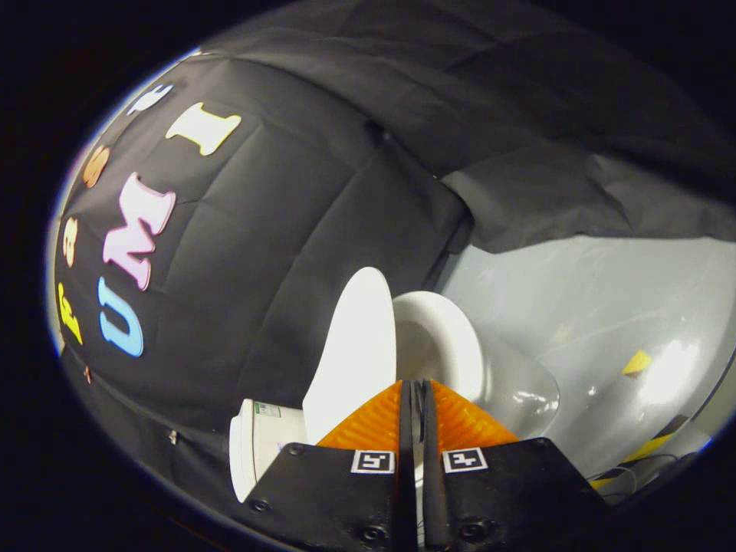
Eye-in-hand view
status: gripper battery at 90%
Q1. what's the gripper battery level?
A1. 90%

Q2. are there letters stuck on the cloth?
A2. yes, there are several letters on the cloth.

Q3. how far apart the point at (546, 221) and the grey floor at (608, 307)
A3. Around 13.8 inches, point to point.

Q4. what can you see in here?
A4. a white toilet-like object, letters on dark cloth, a shiny floor, a gripper

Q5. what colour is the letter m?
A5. pink

